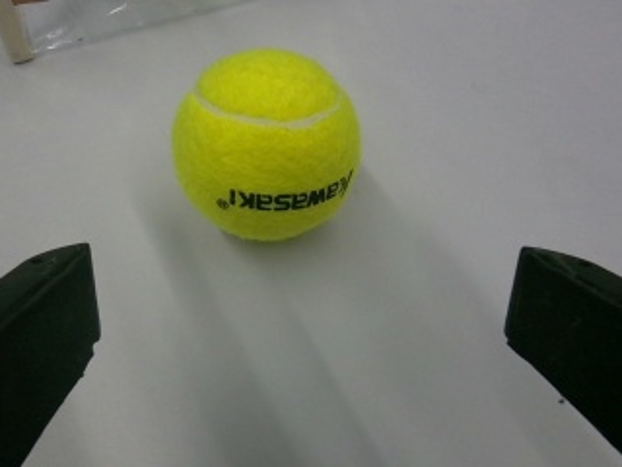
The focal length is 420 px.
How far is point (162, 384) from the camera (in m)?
0.145
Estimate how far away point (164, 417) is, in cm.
14.1
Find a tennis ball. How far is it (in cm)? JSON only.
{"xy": [265, 129], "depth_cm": 12.1}
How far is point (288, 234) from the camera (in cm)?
14.5
